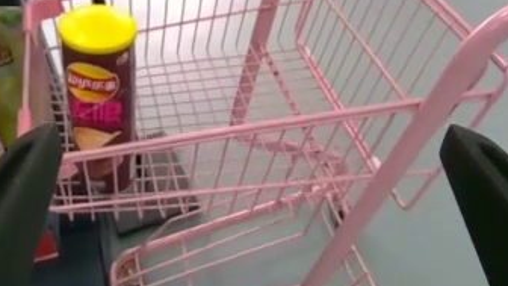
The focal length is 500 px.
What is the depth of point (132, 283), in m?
1.115
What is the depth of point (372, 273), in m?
1.191
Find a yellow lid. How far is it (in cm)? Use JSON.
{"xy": [97, 27], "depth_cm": 44.2}
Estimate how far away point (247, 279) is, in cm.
118.6
